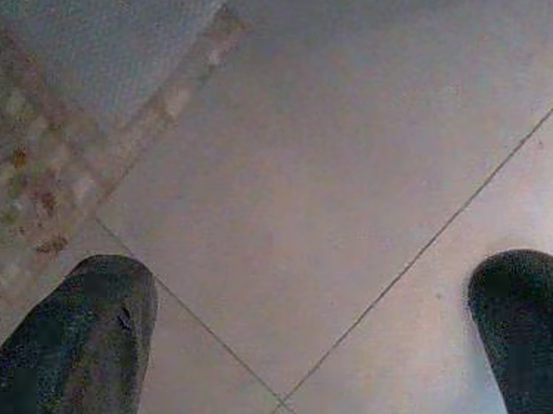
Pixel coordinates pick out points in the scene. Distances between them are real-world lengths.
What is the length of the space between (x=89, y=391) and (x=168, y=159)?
64.5 cm

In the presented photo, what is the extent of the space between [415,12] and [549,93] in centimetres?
15.2

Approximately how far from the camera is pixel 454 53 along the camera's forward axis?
0.60m

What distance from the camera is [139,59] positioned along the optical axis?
712 millimetres

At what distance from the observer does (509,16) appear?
22.92 inches

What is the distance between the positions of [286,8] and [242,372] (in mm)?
401

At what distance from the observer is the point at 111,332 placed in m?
0.08

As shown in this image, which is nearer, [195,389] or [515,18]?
[515,18]

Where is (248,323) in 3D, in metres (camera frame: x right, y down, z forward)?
(-0.031, 0.131, 0.665)

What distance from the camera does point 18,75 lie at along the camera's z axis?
2.537 feet

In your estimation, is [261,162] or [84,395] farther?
[261,162]

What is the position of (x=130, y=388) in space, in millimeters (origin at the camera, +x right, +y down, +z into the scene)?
(-21, 27, 86)

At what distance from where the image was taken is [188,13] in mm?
691

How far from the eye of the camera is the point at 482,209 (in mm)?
589

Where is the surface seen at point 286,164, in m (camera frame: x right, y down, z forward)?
(0.011, -0.045, 0.651)

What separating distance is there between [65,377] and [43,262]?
0.75 meters

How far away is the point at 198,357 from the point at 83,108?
1.088ft

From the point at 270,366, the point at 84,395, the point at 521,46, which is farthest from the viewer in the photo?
the point at 270,366

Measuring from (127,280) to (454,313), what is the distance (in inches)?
21.75

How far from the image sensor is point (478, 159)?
1.938 feet

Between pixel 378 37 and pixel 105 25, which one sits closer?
pixel 378 37

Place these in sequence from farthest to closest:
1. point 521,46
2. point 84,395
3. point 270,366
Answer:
point 270,366
point 521,46
point 84,395

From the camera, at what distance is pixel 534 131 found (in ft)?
1.89
